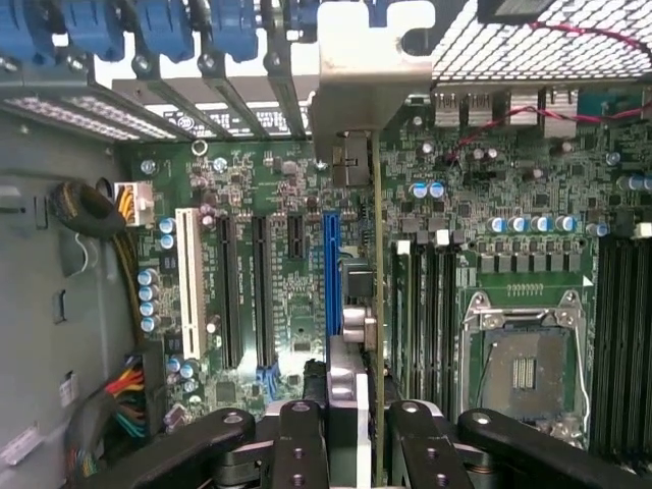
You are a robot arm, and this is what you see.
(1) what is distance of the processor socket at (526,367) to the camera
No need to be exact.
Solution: 24 centimeters
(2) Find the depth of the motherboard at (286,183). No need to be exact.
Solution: 23 centimeters
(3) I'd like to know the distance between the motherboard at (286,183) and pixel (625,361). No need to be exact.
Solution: 23 centimeters
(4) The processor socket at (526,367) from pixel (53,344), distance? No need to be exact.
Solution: 25 centimeters
